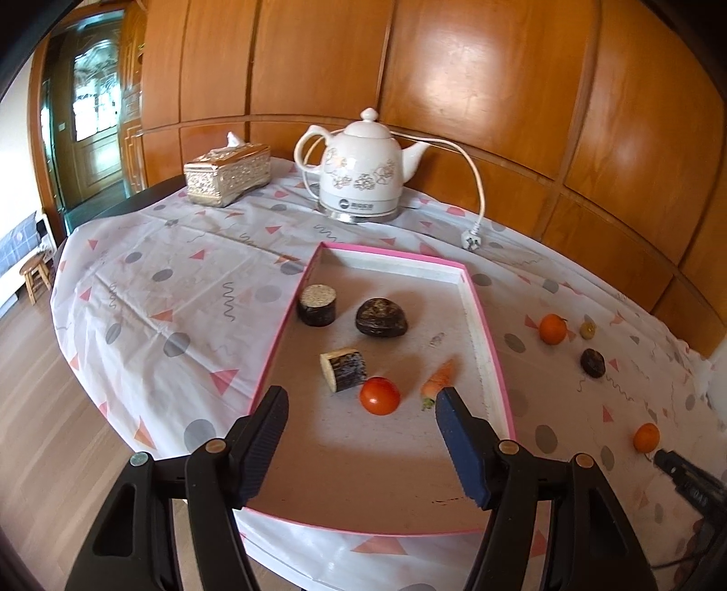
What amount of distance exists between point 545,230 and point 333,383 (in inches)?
20.61

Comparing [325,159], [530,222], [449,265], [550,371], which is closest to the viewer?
[550,371]

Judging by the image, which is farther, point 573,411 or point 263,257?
point 263,257

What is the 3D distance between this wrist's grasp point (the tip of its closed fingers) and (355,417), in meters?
0.085

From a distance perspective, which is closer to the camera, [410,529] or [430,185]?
[410,529]

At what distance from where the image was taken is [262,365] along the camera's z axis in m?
0.231

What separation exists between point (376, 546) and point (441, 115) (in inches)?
24.51

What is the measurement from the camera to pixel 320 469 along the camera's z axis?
170 millimetres

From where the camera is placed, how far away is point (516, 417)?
0.217m

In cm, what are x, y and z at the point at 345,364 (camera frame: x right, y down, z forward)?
(-1.1, 3.5, 20.3)

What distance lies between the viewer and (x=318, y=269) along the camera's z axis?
0.332 metres

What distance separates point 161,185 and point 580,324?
3.355 ft

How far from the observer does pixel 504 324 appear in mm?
310

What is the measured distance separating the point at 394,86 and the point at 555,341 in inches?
21.16

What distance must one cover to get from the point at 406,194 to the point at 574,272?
1.257 feet

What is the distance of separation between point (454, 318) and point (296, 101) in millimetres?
610

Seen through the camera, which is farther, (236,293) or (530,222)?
(530,222)

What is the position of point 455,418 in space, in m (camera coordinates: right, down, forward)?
(0.035, 0.038, 0.095)

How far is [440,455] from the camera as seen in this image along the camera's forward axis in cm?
18.6

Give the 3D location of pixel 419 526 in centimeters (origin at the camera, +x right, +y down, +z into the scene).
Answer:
(3.9, 14.1, 14.6)

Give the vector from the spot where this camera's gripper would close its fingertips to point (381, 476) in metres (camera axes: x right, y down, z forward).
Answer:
(0.015, 0.076, 0.041)

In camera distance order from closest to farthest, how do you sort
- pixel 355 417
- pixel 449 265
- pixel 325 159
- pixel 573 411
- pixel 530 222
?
pixel 355 417 < pixel 573 411 < pixel 449 265 < pixel 325 159 < pixel 530 222

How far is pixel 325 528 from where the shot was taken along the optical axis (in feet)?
0.392

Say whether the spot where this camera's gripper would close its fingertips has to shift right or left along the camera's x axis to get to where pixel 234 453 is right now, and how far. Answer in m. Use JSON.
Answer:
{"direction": "left", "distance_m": 0.037}

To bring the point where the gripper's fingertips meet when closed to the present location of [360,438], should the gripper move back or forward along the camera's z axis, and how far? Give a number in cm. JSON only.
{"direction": "forward", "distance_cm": 6.1}

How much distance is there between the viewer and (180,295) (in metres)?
0.283

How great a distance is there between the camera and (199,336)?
0.242 meters
